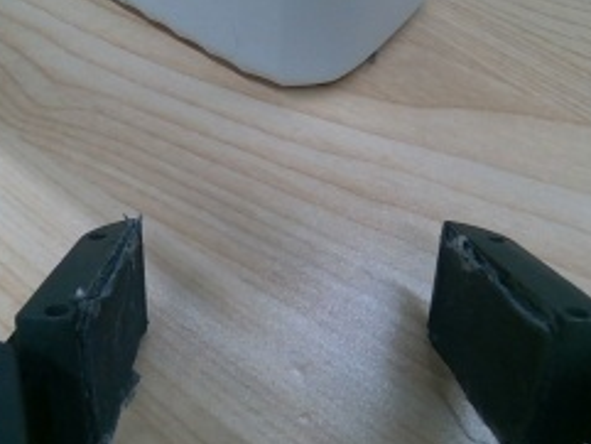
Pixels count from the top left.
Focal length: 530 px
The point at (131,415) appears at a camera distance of 3.7 inches.
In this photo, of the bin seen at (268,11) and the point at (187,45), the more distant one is the point at (187,45).
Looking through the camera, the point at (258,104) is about 5.4 inches away.
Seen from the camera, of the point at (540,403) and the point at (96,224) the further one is the point at (96,224).
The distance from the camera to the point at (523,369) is 2.9 inches.
